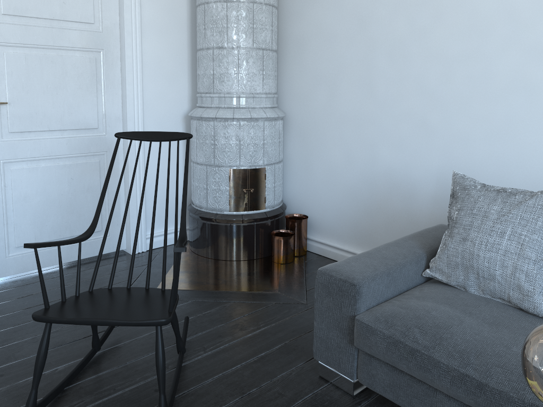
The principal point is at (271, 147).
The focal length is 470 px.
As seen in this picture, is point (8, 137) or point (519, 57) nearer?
point (519, 57)

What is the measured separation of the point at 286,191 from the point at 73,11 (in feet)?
6.55

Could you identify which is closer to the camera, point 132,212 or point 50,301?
point 50,301

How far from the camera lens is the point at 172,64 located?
356 cm

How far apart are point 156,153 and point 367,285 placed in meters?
2.18

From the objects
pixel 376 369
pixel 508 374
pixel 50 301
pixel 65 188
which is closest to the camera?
pixel 508 374

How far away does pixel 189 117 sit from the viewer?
3706 mm

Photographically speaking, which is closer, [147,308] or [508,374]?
[508,374]

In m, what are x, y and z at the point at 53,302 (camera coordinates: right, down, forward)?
(-1.24, 0.88, 2.66)

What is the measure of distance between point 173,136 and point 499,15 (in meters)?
1.79

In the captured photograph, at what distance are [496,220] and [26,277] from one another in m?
2.80

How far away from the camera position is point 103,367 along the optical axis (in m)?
2.05

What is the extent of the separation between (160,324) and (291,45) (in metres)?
2.42

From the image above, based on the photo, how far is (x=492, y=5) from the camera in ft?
8.03

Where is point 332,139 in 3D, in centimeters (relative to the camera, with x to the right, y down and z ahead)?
(43, -6, 333)

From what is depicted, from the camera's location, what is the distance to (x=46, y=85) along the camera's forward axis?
3.03 metres

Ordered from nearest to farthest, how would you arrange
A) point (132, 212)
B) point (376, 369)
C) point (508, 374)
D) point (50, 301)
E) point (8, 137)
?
point (508, 374), point (376, 369), point (50, 301), point (8, 137), point (132, 212)

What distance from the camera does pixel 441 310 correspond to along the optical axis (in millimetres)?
1759

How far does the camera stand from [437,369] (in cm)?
152

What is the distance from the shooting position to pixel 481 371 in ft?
4.79

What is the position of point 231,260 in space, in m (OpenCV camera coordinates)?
(-0.28, 0.81, 3.34)

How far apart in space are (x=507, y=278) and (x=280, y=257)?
5.69ft

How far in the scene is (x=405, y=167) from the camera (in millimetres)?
2907
